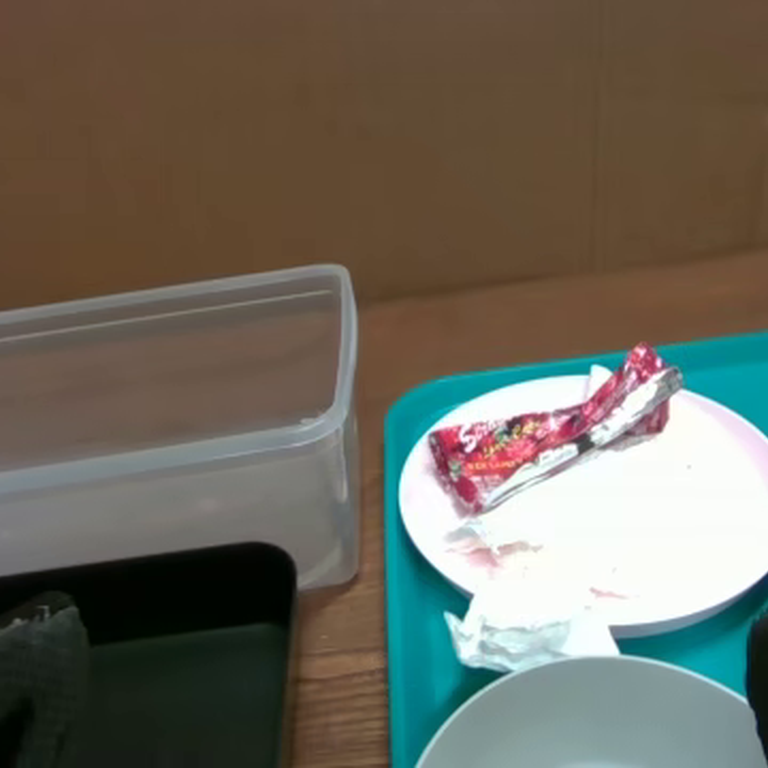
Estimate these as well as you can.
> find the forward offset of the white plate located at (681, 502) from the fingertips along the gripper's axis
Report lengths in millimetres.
209 mm.
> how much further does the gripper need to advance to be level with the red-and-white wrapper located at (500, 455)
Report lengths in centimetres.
22.9 cm.
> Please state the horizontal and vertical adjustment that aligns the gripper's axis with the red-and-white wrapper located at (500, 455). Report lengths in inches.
Right by 1.6 in / down by 4.4 in.
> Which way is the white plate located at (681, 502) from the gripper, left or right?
Right.
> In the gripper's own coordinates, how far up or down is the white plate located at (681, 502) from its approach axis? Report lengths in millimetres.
Down by 127 mm.
